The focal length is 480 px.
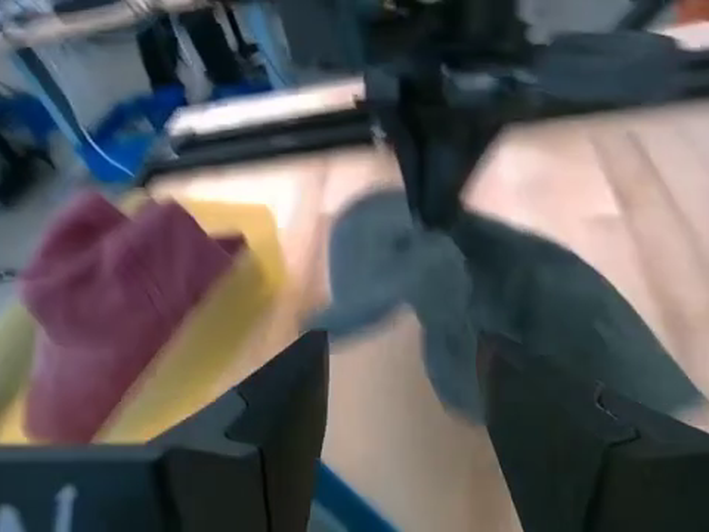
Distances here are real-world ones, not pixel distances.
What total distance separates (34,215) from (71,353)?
2.73m

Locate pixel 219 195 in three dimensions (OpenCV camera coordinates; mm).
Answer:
(-160, -83, 570)

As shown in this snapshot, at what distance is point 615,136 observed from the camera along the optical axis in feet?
1.59

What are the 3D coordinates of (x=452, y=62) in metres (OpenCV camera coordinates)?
(0.042, -0.086, 0.202)

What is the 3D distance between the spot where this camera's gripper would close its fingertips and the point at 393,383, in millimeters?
241

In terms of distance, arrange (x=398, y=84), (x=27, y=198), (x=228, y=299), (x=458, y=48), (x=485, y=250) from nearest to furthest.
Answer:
(x=458, y=48)
(x=398, y=84)
(x=485, y=250)
(x=228, y=299)
(x=27, y=198)

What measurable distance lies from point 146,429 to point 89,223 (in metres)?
0.18

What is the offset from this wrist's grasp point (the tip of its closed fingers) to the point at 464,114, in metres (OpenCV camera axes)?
(0.035, -0.084, 0.092)

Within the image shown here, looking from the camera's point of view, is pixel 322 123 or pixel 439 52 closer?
pixel 439 52

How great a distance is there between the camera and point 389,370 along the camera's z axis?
35.0 cm

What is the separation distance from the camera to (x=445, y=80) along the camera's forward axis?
0.21 m

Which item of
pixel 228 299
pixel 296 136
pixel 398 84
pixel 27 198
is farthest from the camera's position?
pixel 27 198

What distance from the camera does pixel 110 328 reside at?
342mm

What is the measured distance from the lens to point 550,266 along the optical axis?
25.5cm

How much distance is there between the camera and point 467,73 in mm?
198

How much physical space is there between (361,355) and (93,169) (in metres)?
2.74

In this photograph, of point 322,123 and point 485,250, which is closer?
point 485,250

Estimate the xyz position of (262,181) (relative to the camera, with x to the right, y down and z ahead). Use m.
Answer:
(-0.110, -0.101, 0.574)

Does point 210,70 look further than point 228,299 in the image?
Yes

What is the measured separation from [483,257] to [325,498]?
0.15 metres

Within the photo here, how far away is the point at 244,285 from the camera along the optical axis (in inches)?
15.25

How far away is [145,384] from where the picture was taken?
1.019 ft

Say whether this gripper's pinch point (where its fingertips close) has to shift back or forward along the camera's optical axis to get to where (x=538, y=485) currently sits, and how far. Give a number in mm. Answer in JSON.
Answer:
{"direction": "back", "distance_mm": 32}

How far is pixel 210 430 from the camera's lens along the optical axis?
0.06 meters

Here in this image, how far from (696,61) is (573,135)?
0.553ft

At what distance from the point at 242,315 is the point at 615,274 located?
297mm

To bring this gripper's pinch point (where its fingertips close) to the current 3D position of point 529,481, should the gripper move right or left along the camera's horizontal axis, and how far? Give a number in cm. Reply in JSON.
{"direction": "right", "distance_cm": 1.8}
